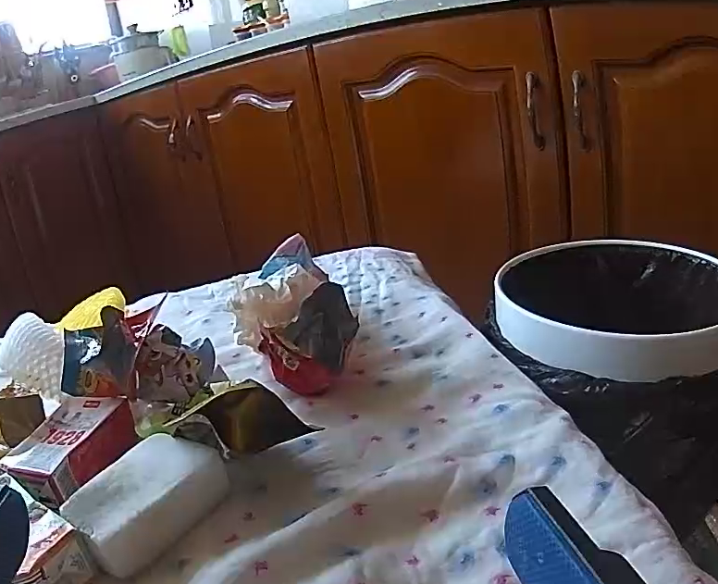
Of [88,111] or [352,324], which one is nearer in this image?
[352,324]

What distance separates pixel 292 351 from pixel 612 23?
25.13 inches

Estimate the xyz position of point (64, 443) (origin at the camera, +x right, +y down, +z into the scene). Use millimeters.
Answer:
(-173, 90, 299)

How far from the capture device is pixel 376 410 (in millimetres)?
342

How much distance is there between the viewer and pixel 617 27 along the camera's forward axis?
654mm

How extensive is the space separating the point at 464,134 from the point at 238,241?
67.2 centimetres

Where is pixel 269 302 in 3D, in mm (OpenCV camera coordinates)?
(-61, 7, 392)

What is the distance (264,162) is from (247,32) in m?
0.56

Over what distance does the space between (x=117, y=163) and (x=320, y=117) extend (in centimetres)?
83.4

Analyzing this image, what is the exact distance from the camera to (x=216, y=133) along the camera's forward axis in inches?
49.24

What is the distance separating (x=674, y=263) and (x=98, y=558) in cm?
47.6

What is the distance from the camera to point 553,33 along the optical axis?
716mm

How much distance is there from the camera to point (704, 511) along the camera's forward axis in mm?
339

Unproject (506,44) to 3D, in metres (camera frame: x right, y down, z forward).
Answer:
(0.227, -0.359, 0.767)

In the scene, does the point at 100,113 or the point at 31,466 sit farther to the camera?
the point at 100,113

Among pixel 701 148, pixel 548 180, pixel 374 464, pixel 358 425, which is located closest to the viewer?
pixel 374 464

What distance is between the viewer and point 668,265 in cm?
44.8

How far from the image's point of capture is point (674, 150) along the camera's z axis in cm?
67.8

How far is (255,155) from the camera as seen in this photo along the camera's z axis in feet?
3.94

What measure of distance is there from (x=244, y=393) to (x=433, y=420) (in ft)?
0.38

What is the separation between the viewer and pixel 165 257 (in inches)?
62.57

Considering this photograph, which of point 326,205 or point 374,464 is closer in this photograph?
point 374,464

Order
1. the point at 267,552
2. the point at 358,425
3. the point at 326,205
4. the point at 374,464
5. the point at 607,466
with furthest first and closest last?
the point at 326,205 > the point at 358,425 > the point at 374,464 > the point at 607,466 > the point at 267,552
